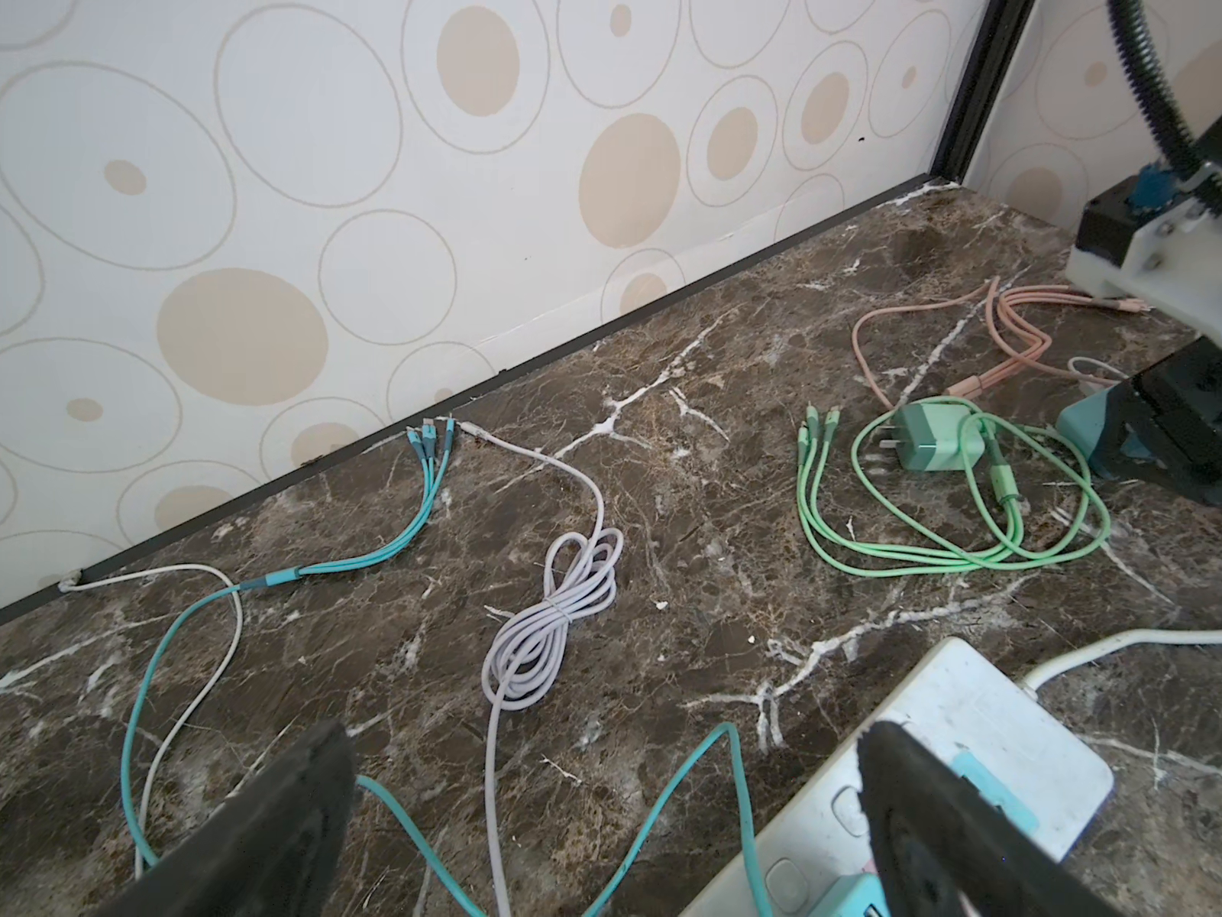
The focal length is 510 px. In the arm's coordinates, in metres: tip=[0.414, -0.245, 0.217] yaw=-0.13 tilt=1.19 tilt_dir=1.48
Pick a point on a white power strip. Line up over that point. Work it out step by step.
White power strip: pixel (961, 708)
Spot straight below the gripper: (646, 868)
Gap right in the picture ≈ 0.157 m
Gap up in the picture ≈ 0.052 m
Picture right, in the arm's axes = (cos(yaw), sin(yaw)) = (cos(-0.13), sin(-0.13)) = (0.992, -0.130)
Picture up, in the arm's axes = (-sin(yaw), cos(yaw)) = (0.130, 0.992)
Move = gap right · picture right + gap up · picture up = 0.157 · (0.992, -0.130) + 0.052 · (0.130, 0.992) = (0.163, 0.031) m
New position = tip + move = (0.414, -0.245) + (0.163, 0.031) = (0.577, -0.214) m
Distance to move = √(0.163² + 0.031²) = 0.166 m
Lined up to begin with (within 0.02 m)? 0.166 ≥ 0.02, so no
